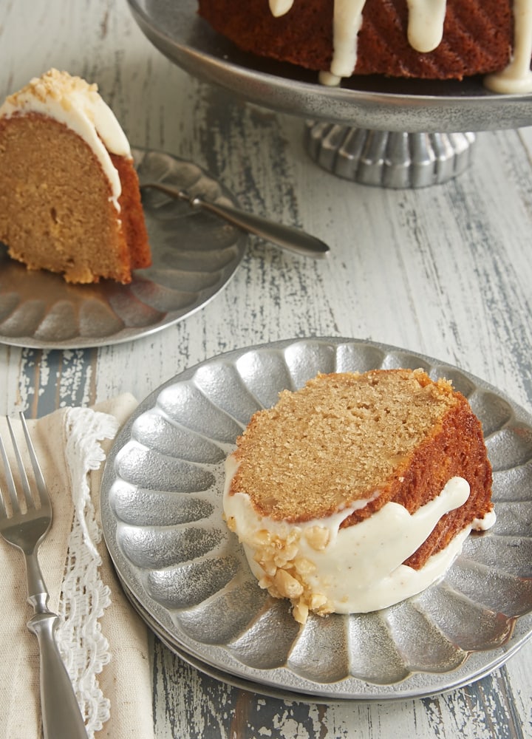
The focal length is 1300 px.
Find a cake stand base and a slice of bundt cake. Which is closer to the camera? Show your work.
Cake stand base: pixel (388, 154), depth ≈ 82.6 cm
Slice of bundt cake: pixel (357, 489), depth ≈ 52.3 cm
Comparison: 52.3 < 82.6
Closer: slice of bundt cake
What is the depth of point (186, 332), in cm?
71.2
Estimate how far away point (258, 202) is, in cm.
82.6
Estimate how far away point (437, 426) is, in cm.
54.2
